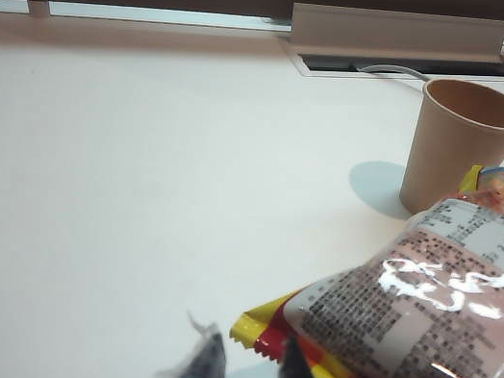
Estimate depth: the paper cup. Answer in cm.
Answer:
27.9
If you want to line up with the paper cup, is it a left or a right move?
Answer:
right
